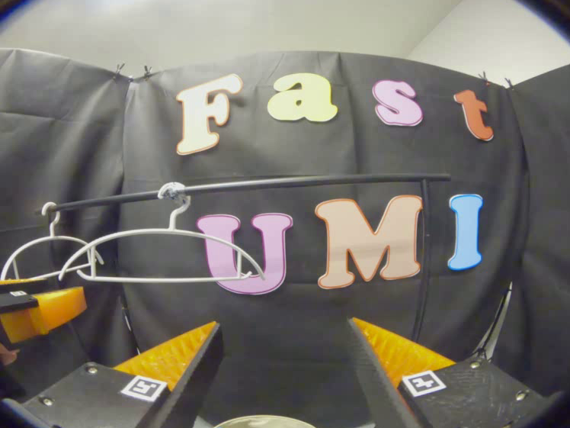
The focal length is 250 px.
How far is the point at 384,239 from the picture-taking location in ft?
2.25

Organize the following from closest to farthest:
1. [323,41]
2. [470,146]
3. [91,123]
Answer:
1. [91,123]
2. [470,146]
3. [323,41]

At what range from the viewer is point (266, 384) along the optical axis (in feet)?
2.27

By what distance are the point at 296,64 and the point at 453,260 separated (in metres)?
0.99

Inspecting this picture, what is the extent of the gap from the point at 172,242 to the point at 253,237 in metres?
0.28

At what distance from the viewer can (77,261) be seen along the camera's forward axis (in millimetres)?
590

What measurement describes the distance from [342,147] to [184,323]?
872 millimetres

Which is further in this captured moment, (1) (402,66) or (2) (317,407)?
(1) (402,66)

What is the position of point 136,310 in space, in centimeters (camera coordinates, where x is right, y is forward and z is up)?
(-53.9, 69.2, -39.0)

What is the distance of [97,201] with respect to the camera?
0.37 meters

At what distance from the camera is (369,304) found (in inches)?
27.37

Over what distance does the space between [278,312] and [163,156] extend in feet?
2.38

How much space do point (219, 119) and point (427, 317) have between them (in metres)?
1.07

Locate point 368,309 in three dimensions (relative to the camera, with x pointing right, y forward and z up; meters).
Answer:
(0.270, 0.694, -0.344)

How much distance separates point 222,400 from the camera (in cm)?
69.4

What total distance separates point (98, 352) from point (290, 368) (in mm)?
747

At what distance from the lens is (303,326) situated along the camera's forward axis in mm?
709

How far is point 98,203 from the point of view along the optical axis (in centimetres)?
37.5

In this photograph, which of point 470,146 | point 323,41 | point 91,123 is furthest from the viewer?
point 323,41

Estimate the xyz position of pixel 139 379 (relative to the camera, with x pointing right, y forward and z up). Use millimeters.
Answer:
(-59, 62, -74)

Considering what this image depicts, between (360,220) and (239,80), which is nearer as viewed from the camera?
(360,220)

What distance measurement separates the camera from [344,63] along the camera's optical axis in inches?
30.20

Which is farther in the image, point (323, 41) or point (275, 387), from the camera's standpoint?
point (323, 41)
